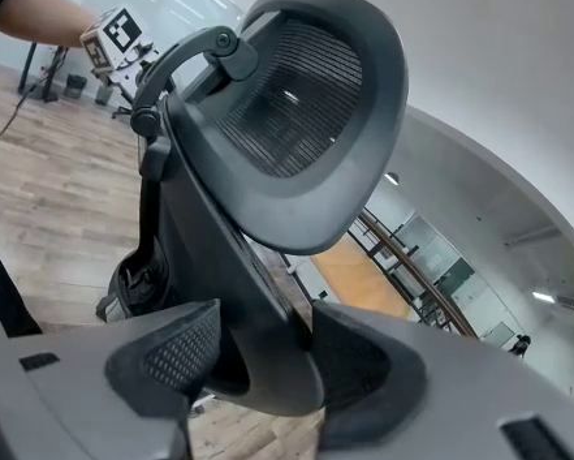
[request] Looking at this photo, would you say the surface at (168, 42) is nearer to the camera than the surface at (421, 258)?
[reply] yes
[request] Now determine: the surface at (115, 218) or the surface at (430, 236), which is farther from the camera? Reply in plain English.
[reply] The surface at (430, 236) is further.
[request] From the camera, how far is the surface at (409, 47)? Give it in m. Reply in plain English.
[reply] It's roughly 1.63 m from the lens.
